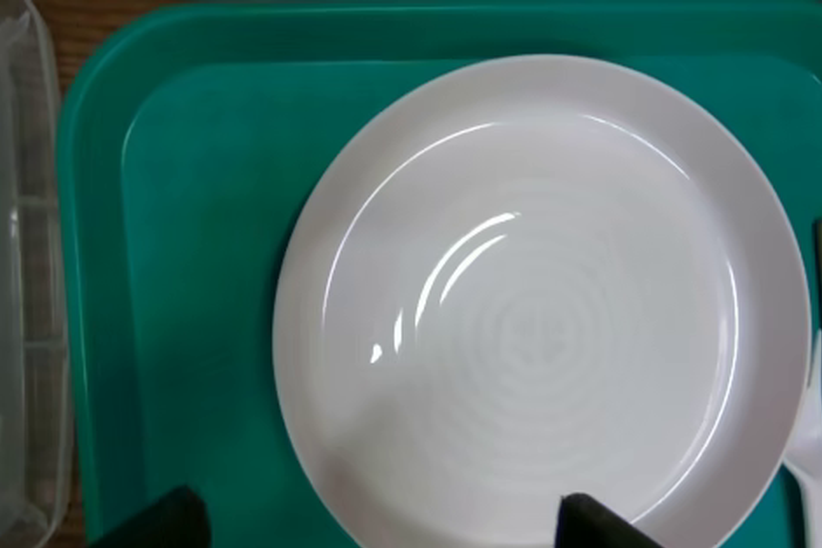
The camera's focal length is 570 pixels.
> How far to the left or right of where the gripper is pointing is the white fork located at (807,451)?
Right by 6.4 inches.
> So if I just push forward from here, do I pass within 1 inch of the white plate located at (543,313)?
Nope.
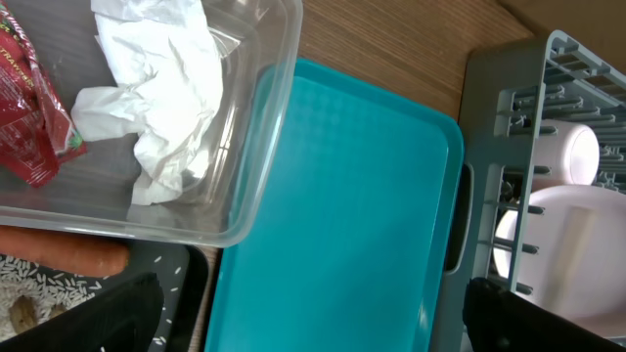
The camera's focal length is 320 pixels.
> How far to the left or right of where the gripper is pointing is the red wrapper located at (40,137)?
Left by 7.3 inches.
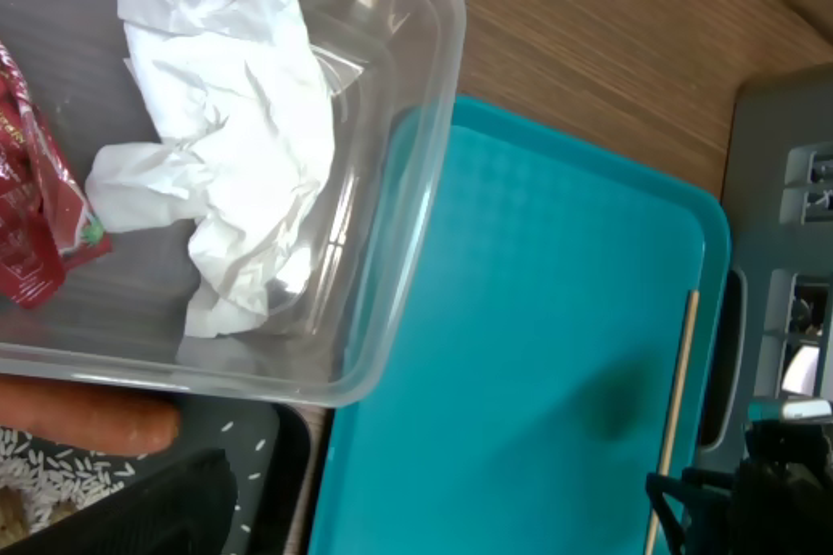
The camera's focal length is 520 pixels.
> How far to the left or right of where the gripper is pointing is the red wrapper located at (37,235)?
Left by 7.3 inches.
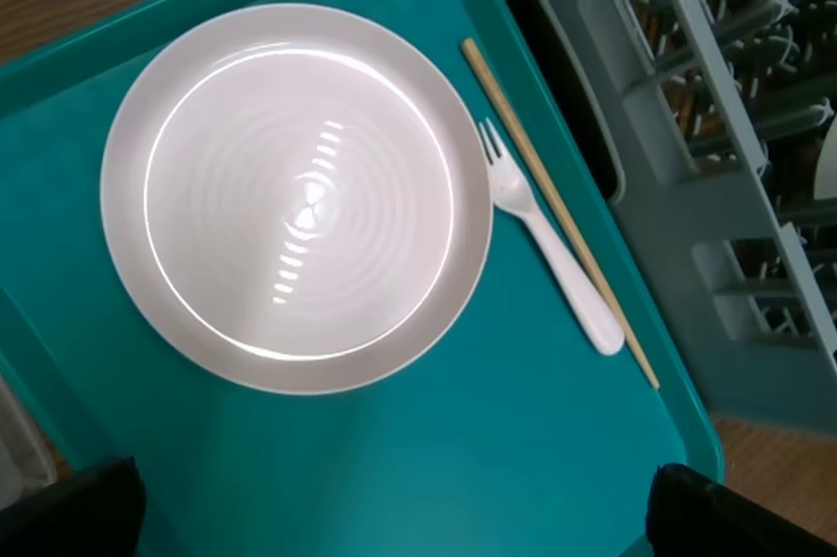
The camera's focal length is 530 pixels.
> How far to the left or right of where the gripper is pointing is the white plate located at (295,196)?
Left by 2.0 inches.
